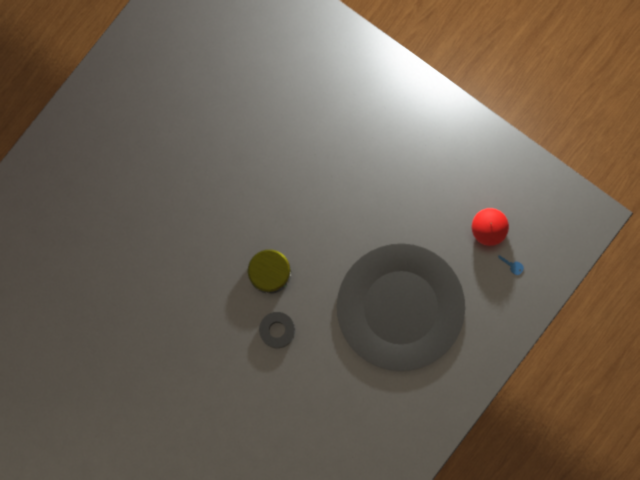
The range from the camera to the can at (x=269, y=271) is 364 centimeters.
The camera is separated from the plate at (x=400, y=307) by 365 centimeters.
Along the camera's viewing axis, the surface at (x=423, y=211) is 368 centimeters out.
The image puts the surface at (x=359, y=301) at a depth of 365 centimeters.
